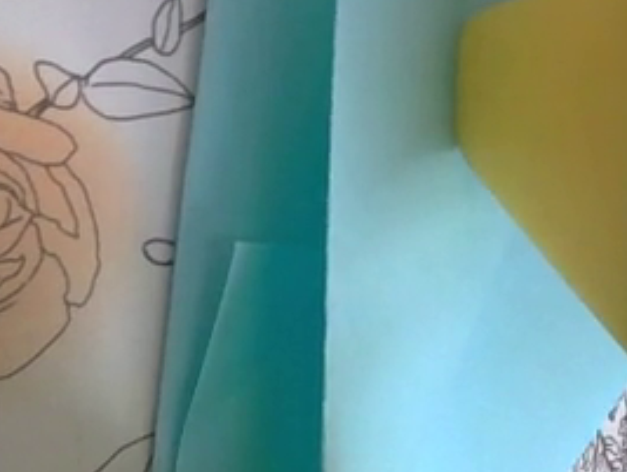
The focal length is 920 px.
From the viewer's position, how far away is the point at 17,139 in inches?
3.30

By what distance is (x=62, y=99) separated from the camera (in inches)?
3.40

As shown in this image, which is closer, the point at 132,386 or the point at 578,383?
the point at 132,386

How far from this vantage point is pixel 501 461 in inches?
4.87

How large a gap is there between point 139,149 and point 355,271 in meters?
0.029

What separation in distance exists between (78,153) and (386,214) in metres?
0.037

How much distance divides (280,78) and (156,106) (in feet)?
0.049

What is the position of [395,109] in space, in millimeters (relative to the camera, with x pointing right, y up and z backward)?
(10, 15, -108)

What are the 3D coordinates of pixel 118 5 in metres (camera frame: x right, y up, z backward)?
(-0.019, 0.022, -0.090)

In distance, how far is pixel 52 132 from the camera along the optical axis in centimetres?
8.6

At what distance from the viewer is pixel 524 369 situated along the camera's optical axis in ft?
0.414

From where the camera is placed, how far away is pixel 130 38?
0.297 feet

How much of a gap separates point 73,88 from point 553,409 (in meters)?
0.081

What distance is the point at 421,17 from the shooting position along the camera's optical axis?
110 millimetres

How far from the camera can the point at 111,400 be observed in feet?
0.293

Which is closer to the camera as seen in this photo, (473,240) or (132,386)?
(132,386)

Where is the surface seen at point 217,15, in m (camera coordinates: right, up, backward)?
(-0.010, 0.023, -0.096)

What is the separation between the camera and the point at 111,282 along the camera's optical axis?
0.089m

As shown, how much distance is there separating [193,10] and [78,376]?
39 mm
